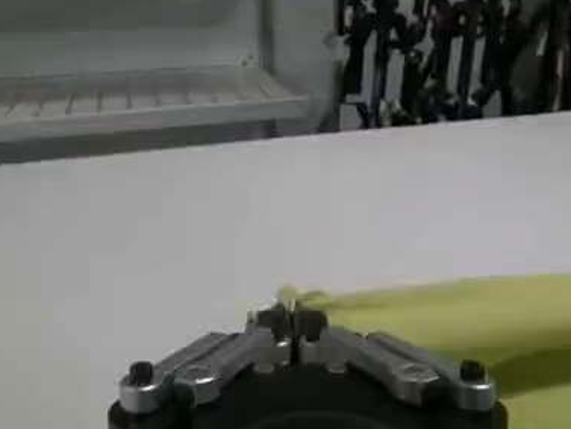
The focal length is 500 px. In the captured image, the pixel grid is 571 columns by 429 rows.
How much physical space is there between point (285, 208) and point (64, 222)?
181 millimetres

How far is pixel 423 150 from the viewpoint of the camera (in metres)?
0.56

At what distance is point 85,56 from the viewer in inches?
47.25

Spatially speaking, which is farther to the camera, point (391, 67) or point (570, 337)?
point (391, 67)

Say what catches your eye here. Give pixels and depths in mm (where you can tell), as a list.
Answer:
- shirt (562,335): 272 mm
- fabric (303,299)

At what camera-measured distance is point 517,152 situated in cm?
56.3

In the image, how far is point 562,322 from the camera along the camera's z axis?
27.5 cm

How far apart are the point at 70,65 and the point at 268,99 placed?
1.732 feet

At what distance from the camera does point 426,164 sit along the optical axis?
52.4cm

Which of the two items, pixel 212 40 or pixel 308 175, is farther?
pixel 212 40

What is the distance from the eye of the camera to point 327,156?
1.777ft

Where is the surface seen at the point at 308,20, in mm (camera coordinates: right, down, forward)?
(45, -390, 995)

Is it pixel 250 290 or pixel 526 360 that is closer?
pixel 526 360

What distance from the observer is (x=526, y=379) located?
0.26m

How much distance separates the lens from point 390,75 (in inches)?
46.09

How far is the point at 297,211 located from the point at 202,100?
68.6 cm

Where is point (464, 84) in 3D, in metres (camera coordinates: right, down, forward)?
(0.460, -0.337, 1.301)

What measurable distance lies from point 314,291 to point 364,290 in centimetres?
3.2
